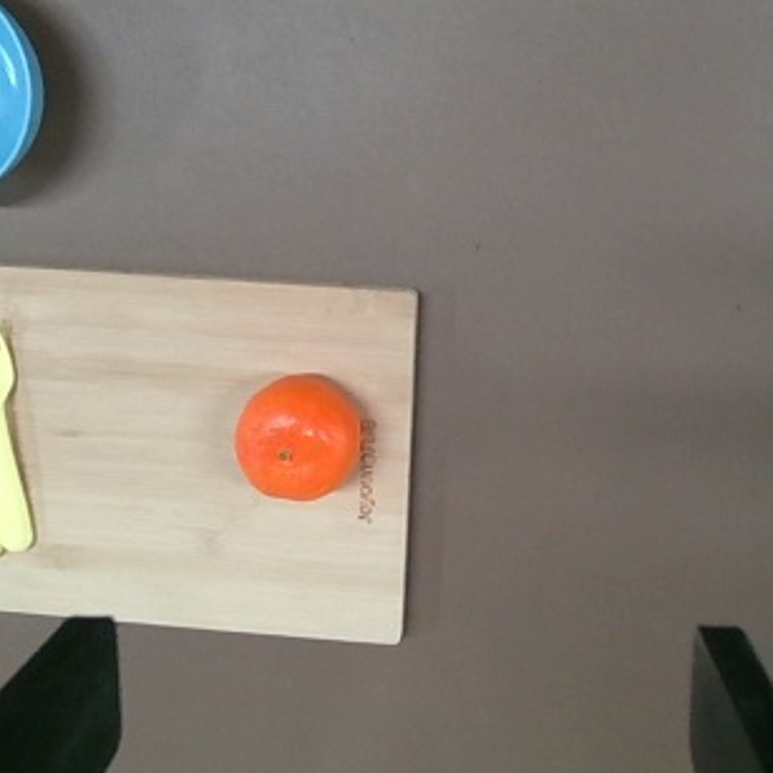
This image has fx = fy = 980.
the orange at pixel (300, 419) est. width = 0.07 m
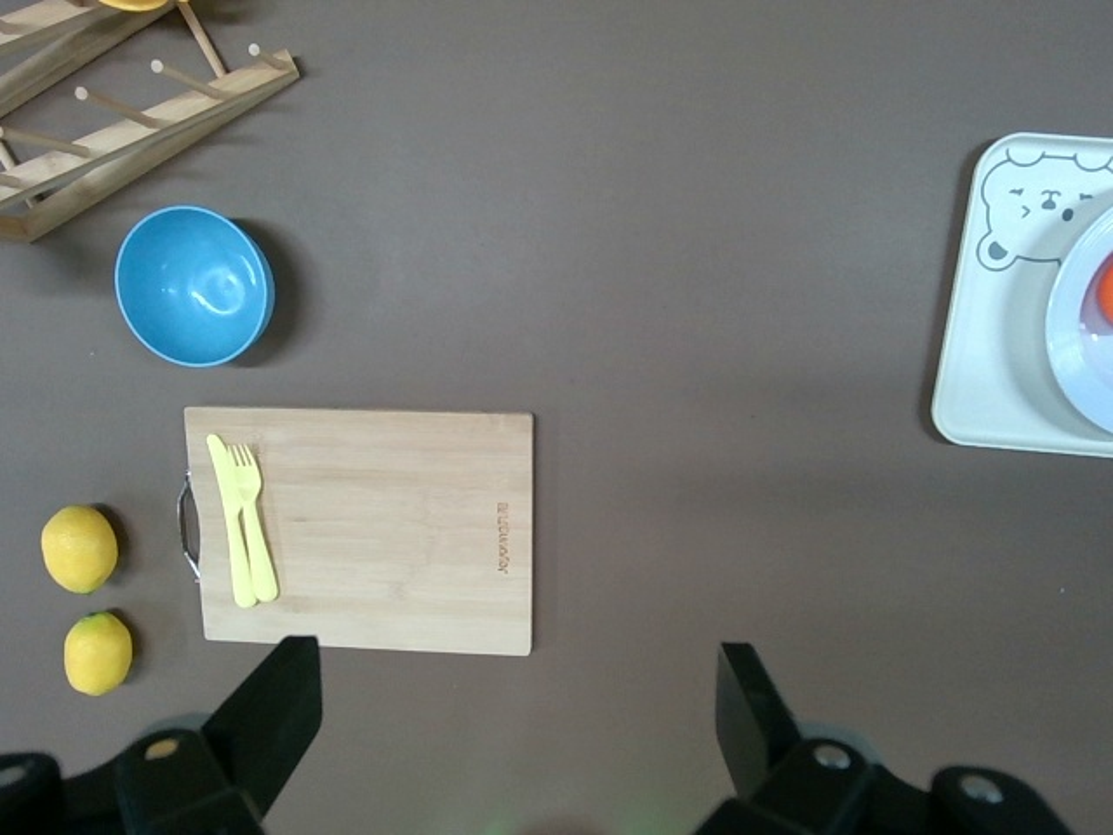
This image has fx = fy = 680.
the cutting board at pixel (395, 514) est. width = 0.33 m
